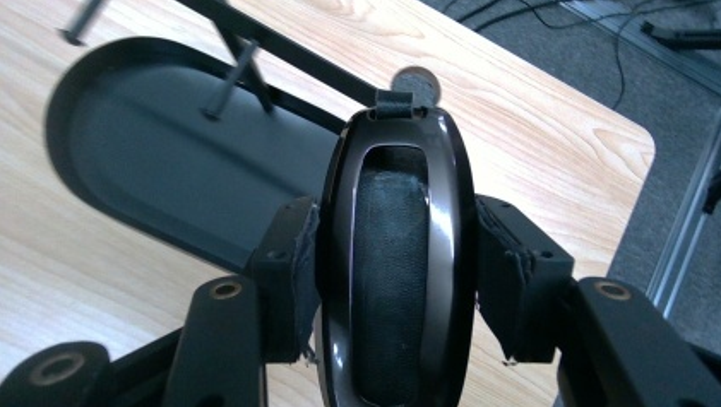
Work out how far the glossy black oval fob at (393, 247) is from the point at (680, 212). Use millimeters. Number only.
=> 1341
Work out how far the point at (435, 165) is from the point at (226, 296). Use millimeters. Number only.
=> 57
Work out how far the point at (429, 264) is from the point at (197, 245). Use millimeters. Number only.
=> 283
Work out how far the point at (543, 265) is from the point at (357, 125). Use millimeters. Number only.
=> 56
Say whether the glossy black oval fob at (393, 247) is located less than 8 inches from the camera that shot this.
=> yes
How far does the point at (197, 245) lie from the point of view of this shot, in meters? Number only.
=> 0.323
